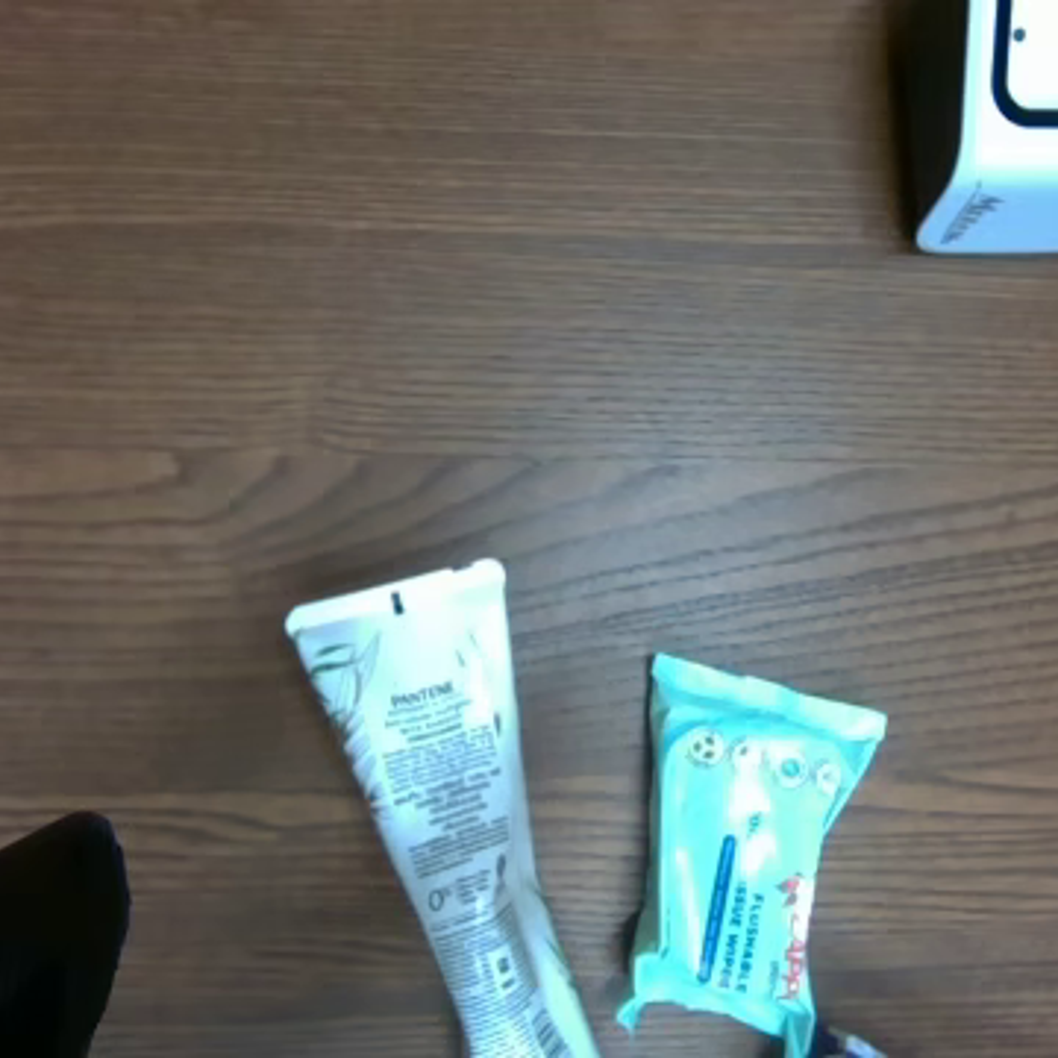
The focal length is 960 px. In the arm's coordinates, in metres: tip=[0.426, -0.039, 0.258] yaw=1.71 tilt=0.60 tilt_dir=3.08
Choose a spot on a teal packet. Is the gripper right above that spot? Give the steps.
Teal packet: pixel (765, 747)
Going straight down, the gripper lands at: (509, 718)
Offset right in the image ≈ 0.092 m
Offset up in the image ≈ -0.010 m
Image right, in the arm's axes = (cos(yaw), sin(yaw)) = (cos(1.71), sin(1.71)) = (-0.139, 0.990)
Image up, in the arm's axes = (-sin(yaw), cos(yaw)) = (-0.990, -0.139)
Move = offset right * image right + offset up * image up = 0.092 * (-0.139, 0.990) + (-0.010) * (-0.990, -0.139) = (-0.003, 0.092) m
Target = tip + move = (0.426, -0.039) + (-0.003, 0.092) = (0.423, 0.053) m
Distance to move = sqrt((-0.003)^2 + 0.092^2) = 0.092 m
Lined up (within 0.02 m)? 0.092 >= 0.02, so no
